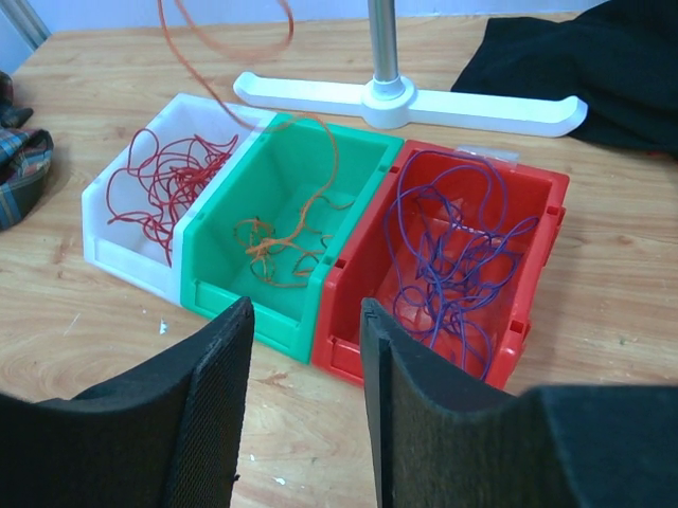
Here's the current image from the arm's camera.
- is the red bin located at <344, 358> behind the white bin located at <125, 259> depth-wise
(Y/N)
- N.
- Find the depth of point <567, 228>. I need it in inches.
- Roughly 14.9 inches.
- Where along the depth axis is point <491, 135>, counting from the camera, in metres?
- Around 0.451 metres.
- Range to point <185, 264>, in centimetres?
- The depth is 34.5 centimetres.
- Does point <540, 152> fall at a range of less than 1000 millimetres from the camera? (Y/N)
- Y.
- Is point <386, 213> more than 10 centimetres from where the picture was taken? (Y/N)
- Y.
